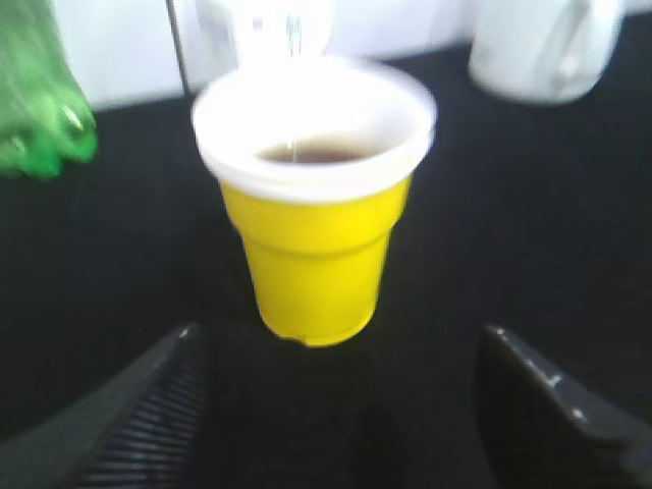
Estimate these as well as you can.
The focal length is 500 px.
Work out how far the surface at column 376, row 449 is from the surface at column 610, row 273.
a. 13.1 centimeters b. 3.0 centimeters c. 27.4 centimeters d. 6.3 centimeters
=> a
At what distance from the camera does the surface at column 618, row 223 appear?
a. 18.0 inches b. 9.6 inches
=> b
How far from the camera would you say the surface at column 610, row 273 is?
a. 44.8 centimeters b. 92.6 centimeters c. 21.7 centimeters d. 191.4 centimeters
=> c
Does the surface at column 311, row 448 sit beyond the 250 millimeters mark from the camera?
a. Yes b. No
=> b
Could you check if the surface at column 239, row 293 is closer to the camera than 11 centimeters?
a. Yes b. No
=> b
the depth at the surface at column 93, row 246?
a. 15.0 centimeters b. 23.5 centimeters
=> b
